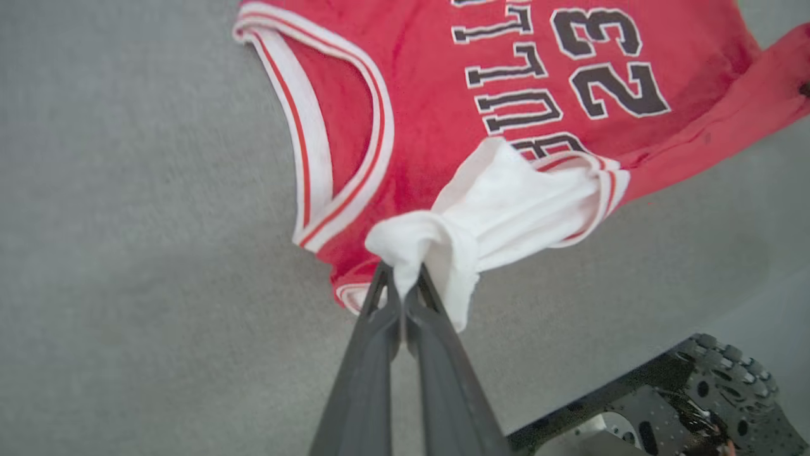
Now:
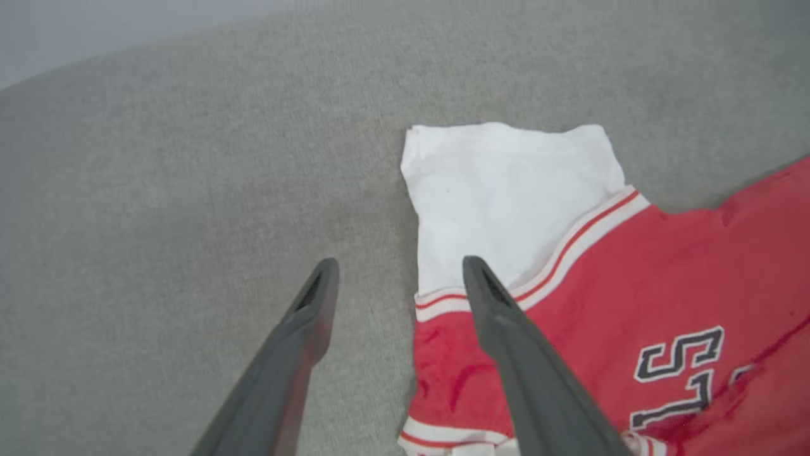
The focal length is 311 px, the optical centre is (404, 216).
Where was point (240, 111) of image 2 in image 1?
out of view
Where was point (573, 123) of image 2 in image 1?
out of view
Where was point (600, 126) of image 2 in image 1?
out of view
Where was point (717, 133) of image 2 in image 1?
out of view
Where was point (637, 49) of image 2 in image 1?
out of view
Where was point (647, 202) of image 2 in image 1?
out of view
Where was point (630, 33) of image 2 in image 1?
out of view
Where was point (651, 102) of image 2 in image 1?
out of view
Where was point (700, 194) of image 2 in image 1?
out of view
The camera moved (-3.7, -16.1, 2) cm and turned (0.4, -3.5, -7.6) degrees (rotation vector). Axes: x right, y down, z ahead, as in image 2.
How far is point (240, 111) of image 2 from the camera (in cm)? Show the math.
Match in image 1: out of view, so can't triangulate
Depth ≈ 24.6 cm
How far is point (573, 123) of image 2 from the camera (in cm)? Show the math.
Match in image 1: out of view, so can't triangulate
Depth ≈ 24.3 cm
